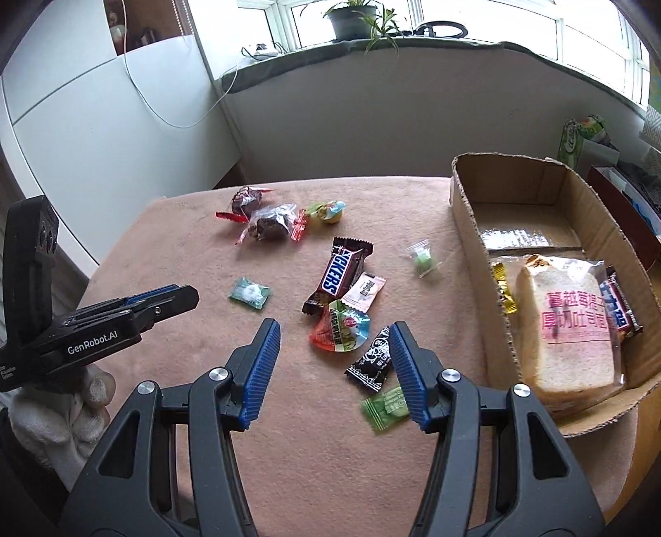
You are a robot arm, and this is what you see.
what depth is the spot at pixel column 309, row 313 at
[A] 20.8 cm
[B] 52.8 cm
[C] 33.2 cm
A

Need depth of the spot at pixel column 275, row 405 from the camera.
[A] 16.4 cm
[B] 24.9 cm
A

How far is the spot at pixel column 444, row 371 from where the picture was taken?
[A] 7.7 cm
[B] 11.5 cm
A

